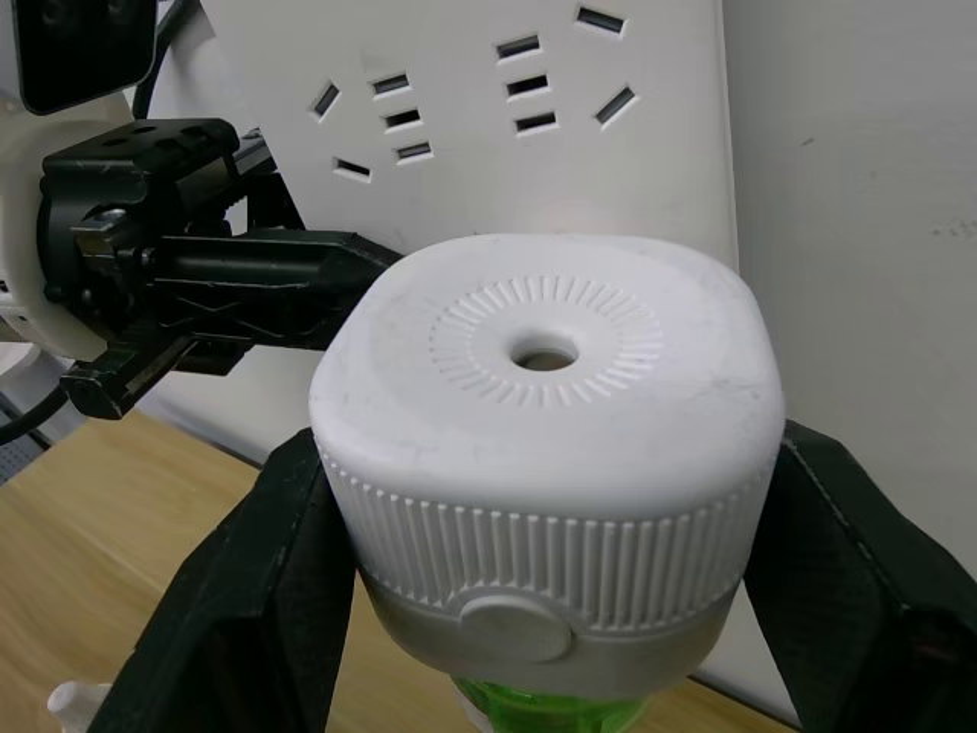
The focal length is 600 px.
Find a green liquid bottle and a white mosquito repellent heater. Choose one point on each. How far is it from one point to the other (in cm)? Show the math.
Green liquid bottle: at (535, 709), depth ≈ 8.7 cm
White mosquito repellent heater: at (544, 413), depth ≈ 6.6 cm
Offset across the image ≈ 4.5 cm
Depth offset = 8.7 - 6.6 = 2.1 cm
Straight-line distance = √(offset across the image² + depth offset²) = √(4.5² + 2.1²) = 5.0 cm
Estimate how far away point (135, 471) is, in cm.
48.9
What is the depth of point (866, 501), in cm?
6.7
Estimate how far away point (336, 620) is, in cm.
7.5
